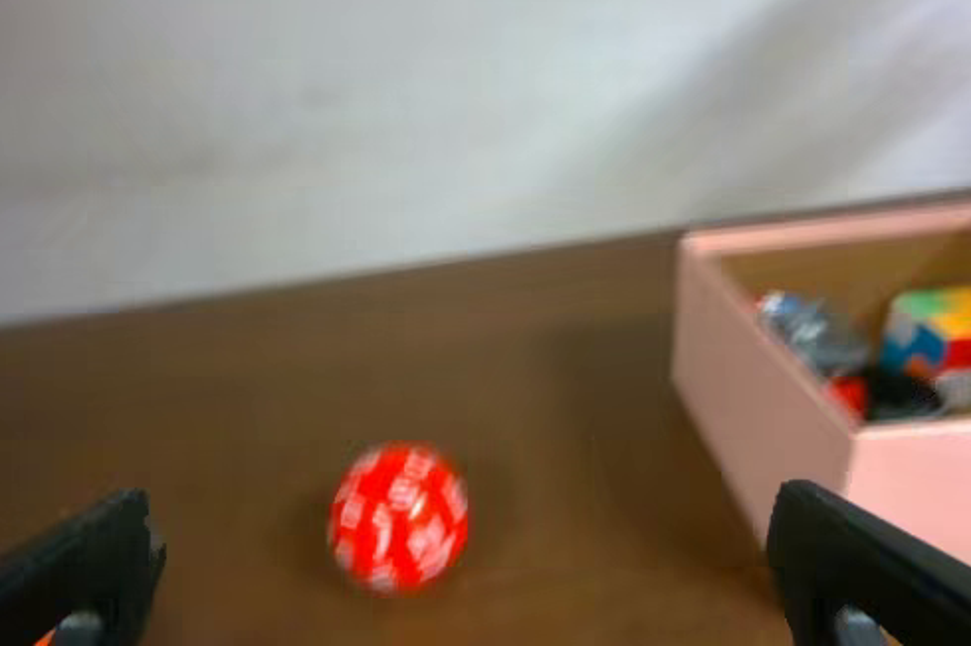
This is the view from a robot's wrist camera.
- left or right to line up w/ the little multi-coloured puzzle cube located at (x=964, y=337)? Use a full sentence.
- To bring the tool in line with the little multi-coloured puzzle cube located at (x=964, y=337), nudge it right.
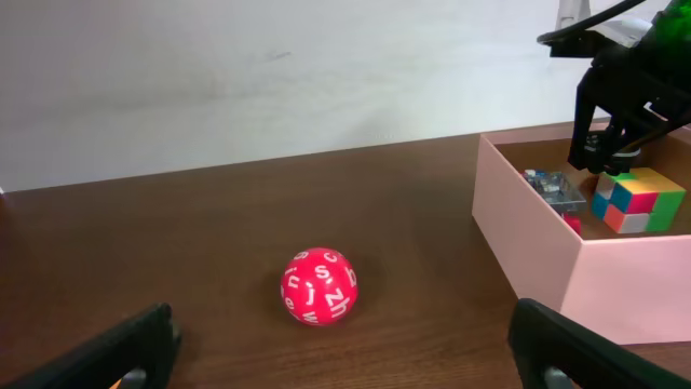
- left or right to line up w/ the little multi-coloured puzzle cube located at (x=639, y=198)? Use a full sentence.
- To bring the tool in line with the little multi-coloured puzzle cube located at (x=639, y=198), nudge it right.
